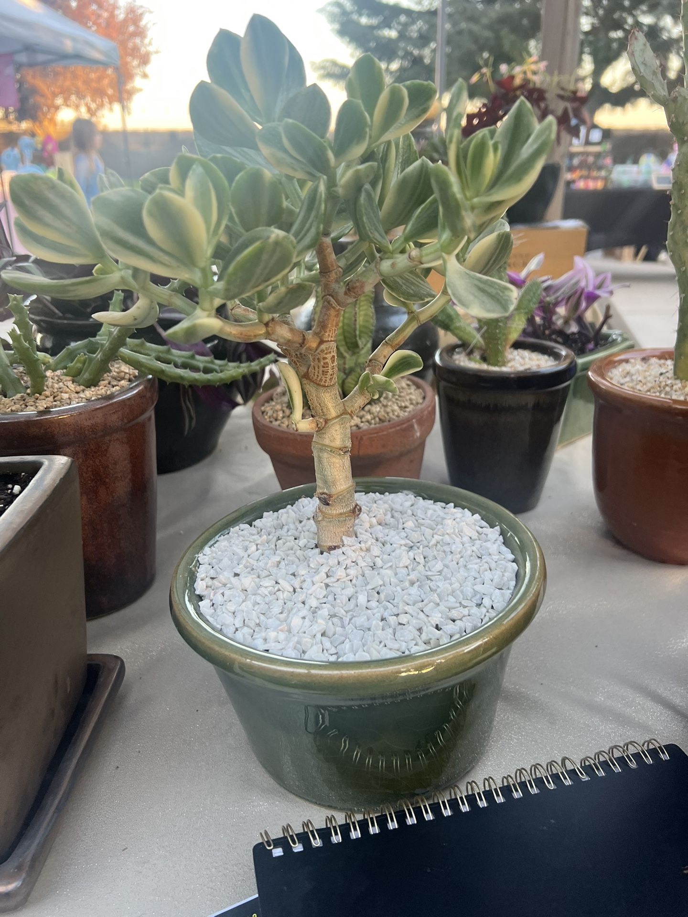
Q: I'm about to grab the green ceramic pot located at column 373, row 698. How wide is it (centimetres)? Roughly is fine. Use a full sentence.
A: The width of the green ceramic pot located at column 373, row 698 is 16 centimetres.
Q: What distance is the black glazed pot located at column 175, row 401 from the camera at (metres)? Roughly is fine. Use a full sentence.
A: Along the camera's viewing axis, the black glazed pot located at column 175, row 401 is 0.79 metres out.
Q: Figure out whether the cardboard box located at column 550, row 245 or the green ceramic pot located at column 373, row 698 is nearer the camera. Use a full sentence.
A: Depth-wise, of the green ceramic pot located at column 373, row 698 and the cardboard box located at column 550, row 245, the nearer is the green ceramic pot.
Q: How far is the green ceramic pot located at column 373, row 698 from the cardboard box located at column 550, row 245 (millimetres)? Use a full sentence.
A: The estimated distance from the cardboard box located at column 550, row 245 to the green ceramic pot located at column 373, row 698 is 1081 millimetres.
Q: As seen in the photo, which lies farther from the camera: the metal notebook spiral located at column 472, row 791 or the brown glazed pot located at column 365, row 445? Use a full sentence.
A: In terms of distance to the camera, between the metal notebook spiral located at column 472, row 791 and the brown glazed pot located at column 365, row 445 the larger belongs to the brown glazed pot.
